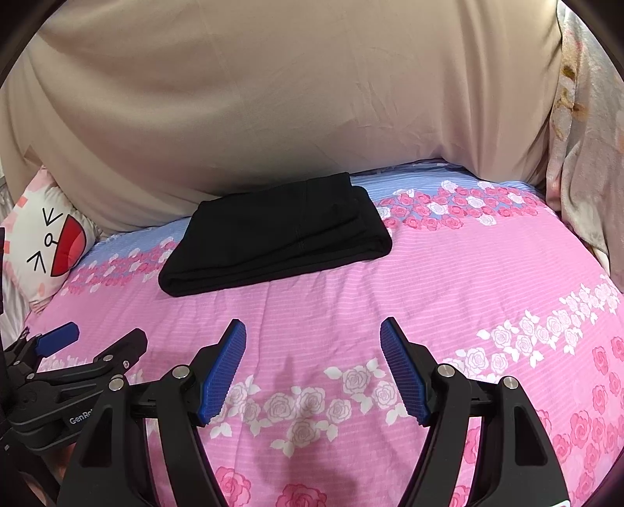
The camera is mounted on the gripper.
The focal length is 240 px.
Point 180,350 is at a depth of 22.7 centimeters.
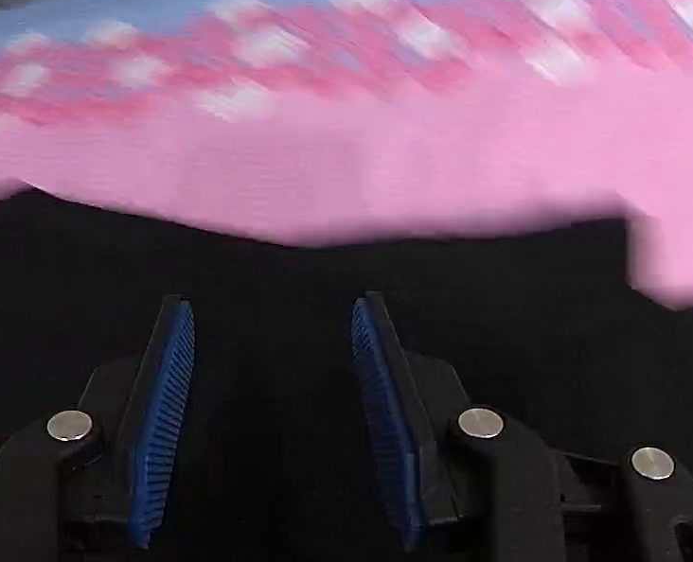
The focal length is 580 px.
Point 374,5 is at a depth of 35.3 centimeters.
